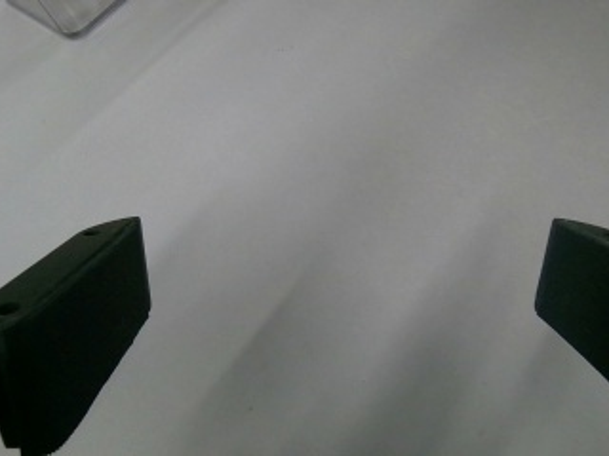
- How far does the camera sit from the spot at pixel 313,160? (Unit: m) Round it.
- 0.15 m
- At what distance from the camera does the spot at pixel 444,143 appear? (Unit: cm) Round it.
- 15 cm
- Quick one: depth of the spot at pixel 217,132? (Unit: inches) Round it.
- 6 in
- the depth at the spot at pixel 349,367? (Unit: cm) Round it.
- 12 cm
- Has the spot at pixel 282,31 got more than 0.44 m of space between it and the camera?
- no
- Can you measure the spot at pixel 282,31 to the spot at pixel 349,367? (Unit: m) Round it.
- 0.14 m
